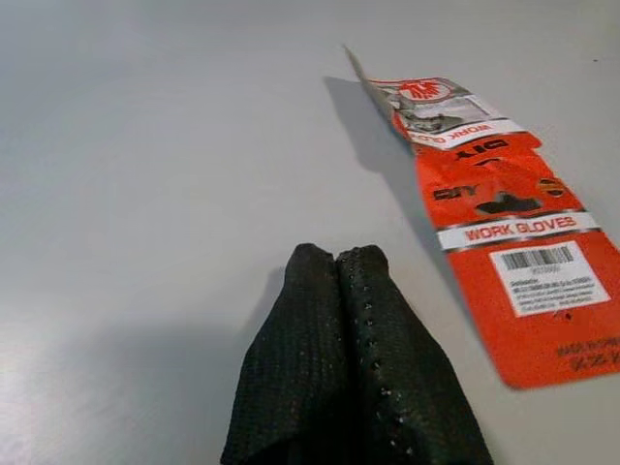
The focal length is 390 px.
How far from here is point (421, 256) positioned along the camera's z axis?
122 mm

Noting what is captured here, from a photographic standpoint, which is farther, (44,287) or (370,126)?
(370,126)

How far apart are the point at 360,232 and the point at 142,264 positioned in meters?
0.068

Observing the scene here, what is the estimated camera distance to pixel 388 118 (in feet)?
0.543

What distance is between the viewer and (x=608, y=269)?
0.353ft

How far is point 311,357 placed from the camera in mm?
61

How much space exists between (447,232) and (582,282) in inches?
1.49

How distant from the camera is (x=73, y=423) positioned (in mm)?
86

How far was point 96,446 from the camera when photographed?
0.274 feet

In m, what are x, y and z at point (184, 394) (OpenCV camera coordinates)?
(-0.029, 0.039, 0.091)

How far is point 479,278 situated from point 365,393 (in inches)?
2.52

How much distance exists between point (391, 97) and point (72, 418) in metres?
0.156

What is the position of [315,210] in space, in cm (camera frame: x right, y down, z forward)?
(0.2, -0.6, 13.3)

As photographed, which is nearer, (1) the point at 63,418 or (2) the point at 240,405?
(2) the point at 240,405

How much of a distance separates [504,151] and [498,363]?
0.078m

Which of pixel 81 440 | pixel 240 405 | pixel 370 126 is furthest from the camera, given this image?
pixel 370 126

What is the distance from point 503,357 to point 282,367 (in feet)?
0.214

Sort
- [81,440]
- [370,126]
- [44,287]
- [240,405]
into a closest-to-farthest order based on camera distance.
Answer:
[240,405] → [81,440] → [44,287] → [370,126]

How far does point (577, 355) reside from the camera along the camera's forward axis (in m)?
0.097

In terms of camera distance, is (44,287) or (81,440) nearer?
(81,440)

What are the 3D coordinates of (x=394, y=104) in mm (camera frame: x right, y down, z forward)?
(36, -52, 164)

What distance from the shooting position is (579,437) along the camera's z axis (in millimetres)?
87

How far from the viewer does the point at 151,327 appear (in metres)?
0.102
